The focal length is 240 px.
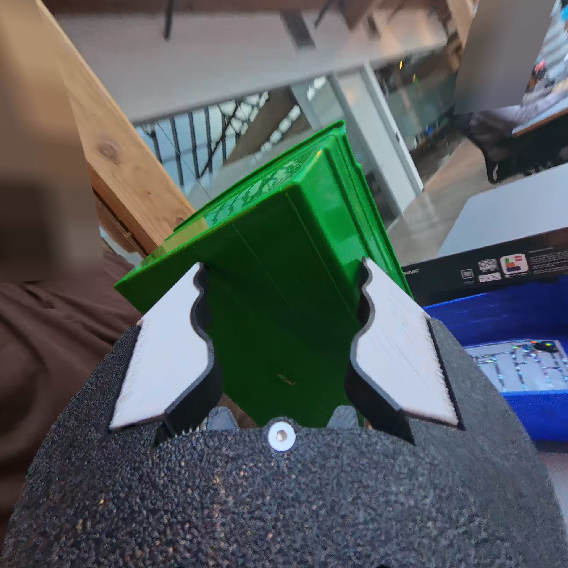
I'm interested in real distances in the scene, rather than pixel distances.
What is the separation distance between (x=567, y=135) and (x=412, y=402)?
8.696 feet

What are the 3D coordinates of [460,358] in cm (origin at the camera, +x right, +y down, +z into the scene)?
(5.5, 2.3, 7.5)

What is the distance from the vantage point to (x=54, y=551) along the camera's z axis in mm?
40

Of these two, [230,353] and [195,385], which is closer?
[195,385]

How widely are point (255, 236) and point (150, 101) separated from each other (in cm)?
267.7

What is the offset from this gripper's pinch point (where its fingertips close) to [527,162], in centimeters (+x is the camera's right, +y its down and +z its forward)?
(193.1, -94.7, 173.8)

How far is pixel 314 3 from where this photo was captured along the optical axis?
130.21 inches

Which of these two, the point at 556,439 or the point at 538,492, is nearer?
the point at 538,492

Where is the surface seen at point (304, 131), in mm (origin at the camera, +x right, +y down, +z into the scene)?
(284, -2110, 3297)

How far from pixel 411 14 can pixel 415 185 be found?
3478mm

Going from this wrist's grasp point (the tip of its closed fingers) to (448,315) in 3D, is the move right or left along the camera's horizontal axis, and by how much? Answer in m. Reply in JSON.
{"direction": "right", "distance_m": 0.322}

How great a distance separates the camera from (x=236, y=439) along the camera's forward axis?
5.1cm

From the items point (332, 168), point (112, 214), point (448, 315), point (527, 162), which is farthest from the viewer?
point (527, 162)

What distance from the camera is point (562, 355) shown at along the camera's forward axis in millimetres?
366

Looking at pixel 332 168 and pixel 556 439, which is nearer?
pixel 332 168

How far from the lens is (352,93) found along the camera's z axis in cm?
377.6

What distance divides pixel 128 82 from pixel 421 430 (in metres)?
2.83

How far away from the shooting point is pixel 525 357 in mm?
389

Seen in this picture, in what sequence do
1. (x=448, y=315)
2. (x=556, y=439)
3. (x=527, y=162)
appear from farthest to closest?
1. (x=527, y=162)
2. (x=448, y=315)
3. (x=556, y=439)

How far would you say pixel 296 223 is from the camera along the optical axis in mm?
111

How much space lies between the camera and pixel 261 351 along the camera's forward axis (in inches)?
6.52

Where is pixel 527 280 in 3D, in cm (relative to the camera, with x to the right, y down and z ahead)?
(38.5, -0.5, 37.6)

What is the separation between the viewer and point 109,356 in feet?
0.24

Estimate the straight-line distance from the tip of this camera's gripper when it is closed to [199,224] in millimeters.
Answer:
65

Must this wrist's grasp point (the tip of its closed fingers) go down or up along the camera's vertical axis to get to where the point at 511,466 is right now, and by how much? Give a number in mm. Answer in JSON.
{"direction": "down", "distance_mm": 53}

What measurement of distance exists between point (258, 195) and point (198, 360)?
0.08 metres

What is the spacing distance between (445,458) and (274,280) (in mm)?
98
